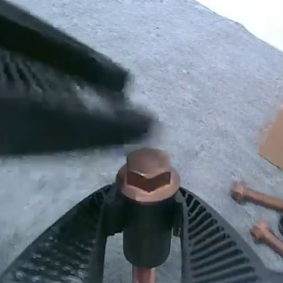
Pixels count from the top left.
I want to know how far the sleeved bolt at [147, 176] is from the camera. (Unit: cm) Round it.
Answer: 11 centimeters
Checking: how far is the spot at pixel [122, 276] from my camera right now? (Unit: cm) Round it.
Answer: 24 centimeters
Estimate the distance between the camera and the spot at pixel [182, 96]. (Unit: cm) Round it.
Answer: 39 centimeters
Estimate the camera's range to the spot at pixel [193, 185]. (Unit: cm) Round it.
Answer: 30 centimeters
The spot at pixel [77, 37] — depth? (Unit: cm) Round it.
Answer: 45 centimeters
Along the viewing direction, how far away is the spot at pixel [67, 232]? (Unit: cm) Round it.
Answer: 10 centimeters
